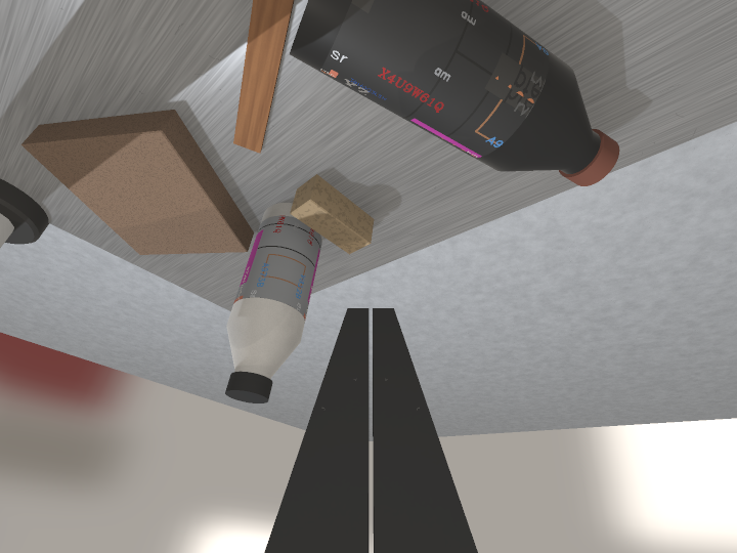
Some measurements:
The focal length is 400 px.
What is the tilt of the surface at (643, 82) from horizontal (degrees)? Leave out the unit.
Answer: 0
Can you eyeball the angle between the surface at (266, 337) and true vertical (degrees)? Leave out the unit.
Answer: 26
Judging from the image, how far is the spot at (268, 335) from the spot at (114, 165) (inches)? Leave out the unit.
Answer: 7
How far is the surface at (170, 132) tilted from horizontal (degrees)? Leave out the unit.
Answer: 89
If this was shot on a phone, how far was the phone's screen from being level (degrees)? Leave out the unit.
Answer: 57
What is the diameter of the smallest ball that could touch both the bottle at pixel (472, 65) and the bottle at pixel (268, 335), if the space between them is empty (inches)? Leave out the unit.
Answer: 6
